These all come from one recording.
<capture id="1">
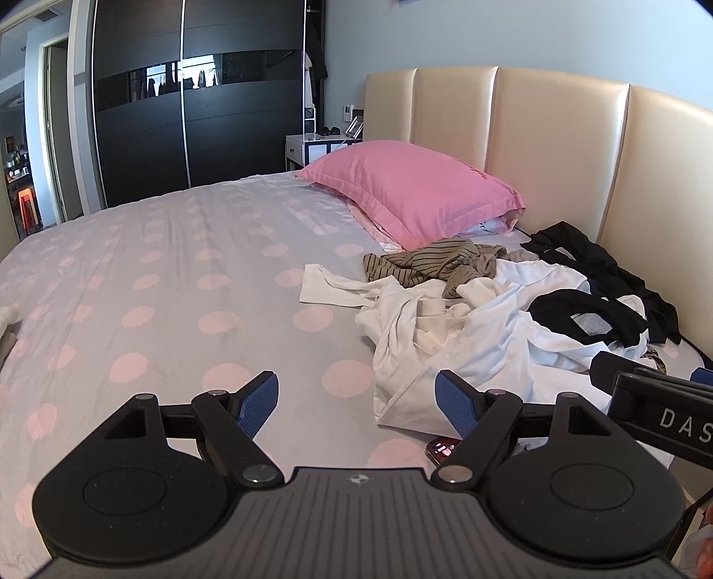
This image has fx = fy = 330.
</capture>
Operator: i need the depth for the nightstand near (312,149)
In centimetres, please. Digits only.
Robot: 169.9
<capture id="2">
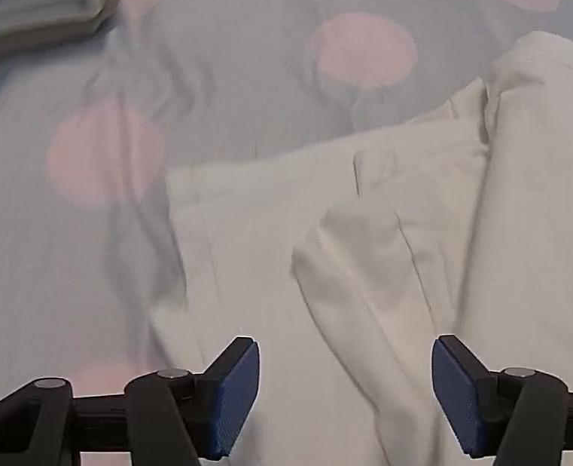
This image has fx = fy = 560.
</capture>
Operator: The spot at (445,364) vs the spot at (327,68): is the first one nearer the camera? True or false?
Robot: True.
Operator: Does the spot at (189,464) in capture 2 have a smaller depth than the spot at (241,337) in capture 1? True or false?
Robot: True.
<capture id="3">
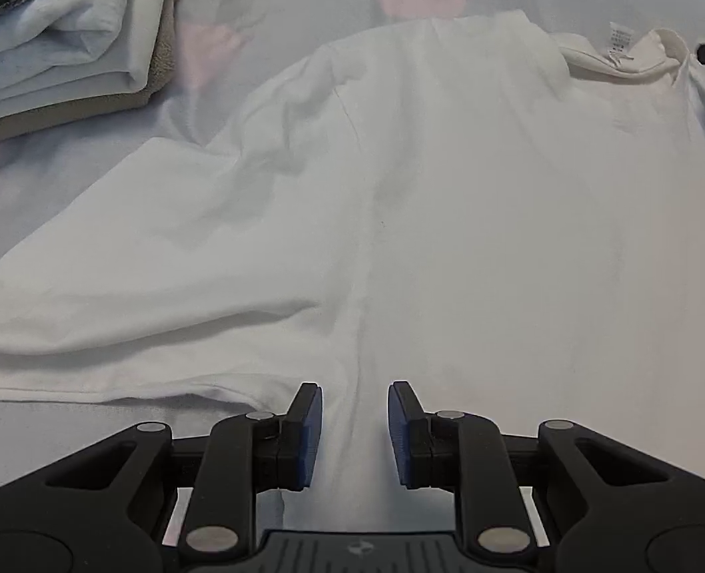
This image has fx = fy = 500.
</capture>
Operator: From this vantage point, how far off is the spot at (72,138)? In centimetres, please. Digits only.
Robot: 26.1
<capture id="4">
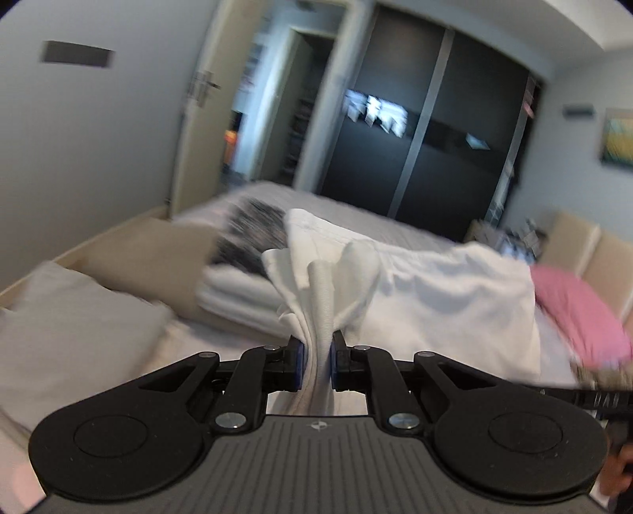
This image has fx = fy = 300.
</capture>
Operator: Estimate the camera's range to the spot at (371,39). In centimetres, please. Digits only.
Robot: 194.8
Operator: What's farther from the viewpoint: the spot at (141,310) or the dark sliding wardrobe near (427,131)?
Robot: dark sliding wardrobe near (427,131)
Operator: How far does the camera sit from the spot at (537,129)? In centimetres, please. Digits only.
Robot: 201.1
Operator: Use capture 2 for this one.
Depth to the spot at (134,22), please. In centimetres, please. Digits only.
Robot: 34.6
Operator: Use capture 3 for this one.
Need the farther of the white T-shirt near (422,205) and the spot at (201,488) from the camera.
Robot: white T-shirt near (422,205)
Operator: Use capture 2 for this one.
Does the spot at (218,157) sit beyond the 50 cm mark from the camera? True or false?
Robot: False.
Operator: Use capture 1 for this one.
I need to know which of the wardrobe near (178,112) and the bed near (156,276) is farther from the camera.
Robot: wardrobe
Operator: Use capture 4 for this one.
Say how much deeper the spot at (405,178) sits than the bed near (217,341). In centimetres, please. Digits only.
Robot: 198.8
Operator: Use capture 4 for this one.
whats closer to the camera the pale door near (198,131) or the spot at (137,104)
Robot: spot at (137,104)
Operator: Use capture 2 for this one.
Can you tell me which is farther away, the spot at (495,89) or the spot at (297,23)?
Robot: spot at (297,23)
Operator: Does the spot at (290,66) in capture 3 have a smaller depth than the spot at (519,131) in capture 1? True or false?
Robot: True.
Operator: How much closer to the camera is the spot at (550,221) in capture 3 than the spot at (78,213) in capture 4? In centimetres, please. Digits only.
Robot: 81.1
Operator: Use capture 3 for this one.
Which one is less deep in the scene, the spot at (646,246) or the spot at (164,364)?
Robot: spot at (164,364)
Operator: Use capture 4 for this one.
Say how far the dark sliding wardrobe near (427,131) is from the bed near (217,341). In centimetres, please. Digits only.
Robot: 246.7
